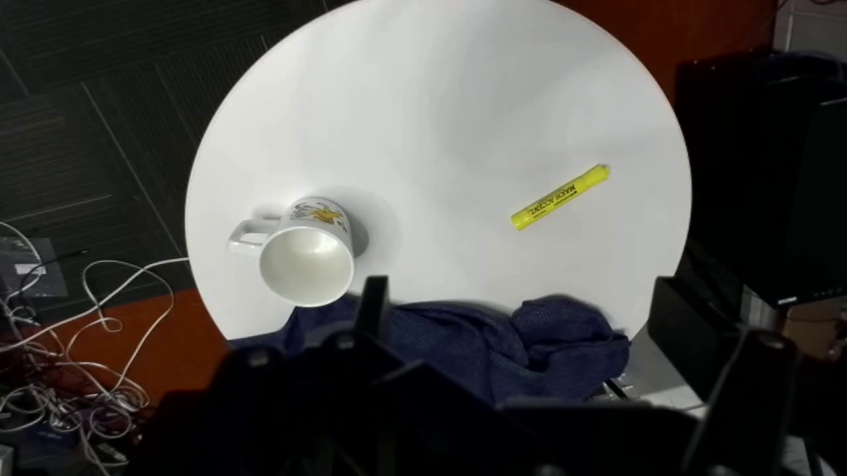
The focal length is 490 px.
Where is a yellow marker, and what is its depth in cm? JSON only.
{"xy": [595, 176], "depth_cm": 54.4}
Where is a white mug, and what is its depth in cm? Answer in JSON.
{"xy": [304, 246], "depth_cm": 56.6}
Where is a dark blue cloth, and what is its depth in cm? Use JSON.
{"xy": [548, 352], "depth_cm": 63.5}
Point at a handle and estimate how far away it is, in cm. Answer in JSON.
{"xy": [257, 225], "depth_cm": 53.0}
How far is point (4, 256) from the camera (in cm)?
125.6
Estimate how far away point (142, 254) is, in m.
1.285
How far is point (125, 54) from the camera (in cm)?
106.4
